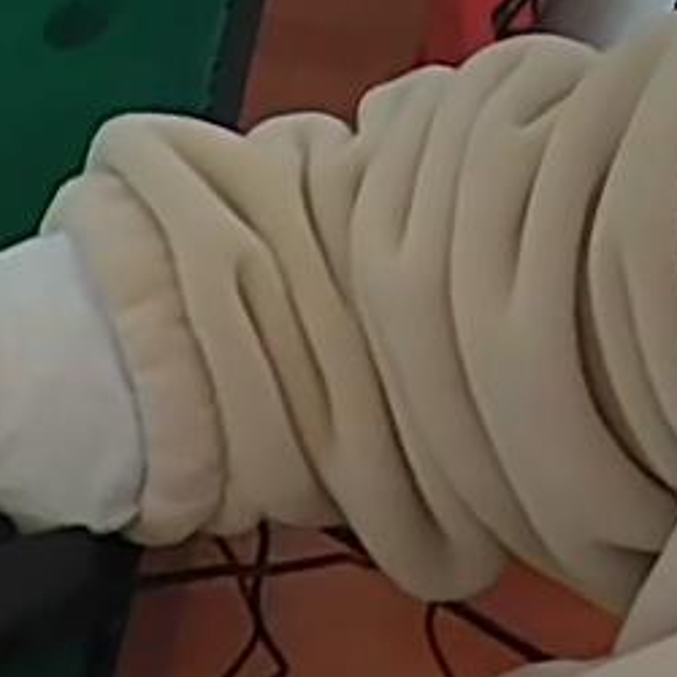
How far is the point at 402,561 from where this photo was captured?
43.9 cm

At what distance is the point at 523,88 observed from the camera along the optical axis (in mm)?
395

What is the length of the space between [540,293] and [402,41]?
4.150 ft

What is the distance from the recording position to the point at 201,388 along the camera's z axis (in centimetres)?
41.1

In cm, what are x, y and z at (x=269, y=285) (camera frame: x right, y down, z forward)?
(-1.8, -1.4, 40.6)

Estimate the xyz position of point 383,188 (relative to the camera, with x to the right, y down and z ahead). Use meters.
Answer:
(0.011, -0.038, 0.402)

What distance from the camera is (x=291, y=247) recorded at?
0.41 m

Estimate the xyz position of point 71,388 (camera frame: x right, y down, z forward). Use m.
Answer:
(-0.067, 0.012, 0.404)

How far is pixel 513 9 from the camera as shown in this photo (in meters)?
0.87

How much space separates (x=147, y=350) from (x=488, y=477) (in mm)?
92

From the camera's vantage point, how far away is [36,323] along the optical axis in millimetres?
407

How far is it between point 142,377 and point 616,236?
0.13 m

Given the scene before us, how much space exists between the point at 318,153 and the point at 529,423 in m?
0.10

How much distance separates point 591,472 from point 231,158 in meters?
0.13

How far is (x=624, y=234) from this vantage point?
346mm

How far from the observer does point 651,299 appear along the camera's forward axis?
34.2 centimetres

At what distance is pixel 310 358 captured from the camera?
0.41 m
